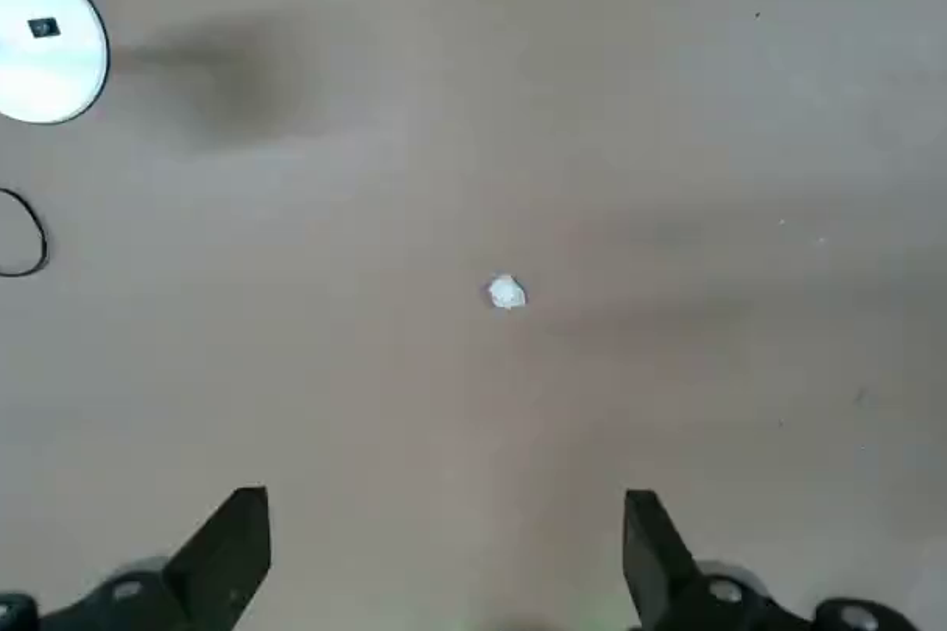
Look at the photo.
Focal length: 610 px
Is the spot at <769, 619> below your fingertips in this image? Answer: Yes
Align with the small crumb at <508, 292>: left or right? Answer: Right
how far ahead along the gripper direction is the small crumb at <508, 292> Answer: Around 45cm
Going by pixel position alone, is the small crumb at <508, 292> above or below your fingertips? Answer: Above
